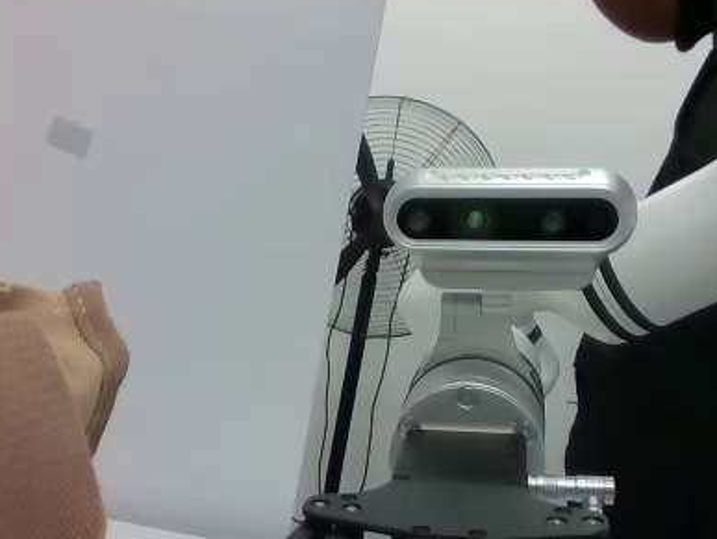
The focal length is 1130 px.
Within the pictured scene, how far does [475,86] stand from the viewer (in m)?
2.192

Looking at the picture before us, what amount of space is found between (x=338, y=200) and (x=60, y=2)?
0.231 meters

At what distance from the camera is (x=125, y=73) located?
778 mm

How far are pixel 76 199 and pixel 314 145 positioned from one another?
17.1 cm

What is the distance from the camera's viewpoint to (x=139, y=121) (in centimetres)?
78.2

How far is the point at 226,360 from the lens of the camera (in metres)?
0.800

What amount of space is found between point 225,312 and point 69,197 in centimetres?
13.5

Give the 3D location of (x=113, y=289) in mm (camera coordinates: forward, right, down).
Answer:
(794, -174, 14)

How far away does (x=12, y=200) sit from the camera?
0.788 meters

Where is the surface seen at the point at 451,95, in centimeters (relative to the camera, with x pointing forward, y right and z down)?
(219.6, 17.5, -33.2)

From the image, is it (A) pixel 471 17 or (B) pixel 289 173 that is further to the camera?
(A) pixel 471 17

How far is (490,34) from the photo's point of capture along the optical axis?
7.153 feet

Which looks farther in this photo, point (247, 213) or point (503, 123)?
point (503, 123)

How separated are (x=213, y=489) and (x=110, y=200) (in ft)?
0.725

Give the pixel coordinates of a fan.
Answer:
(410, 167)

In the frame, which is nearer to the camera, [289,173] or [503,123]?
[289,173]

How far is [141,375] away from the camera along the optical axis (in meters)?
0.800

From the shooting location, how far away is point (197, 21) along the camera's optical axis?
0.772 meters
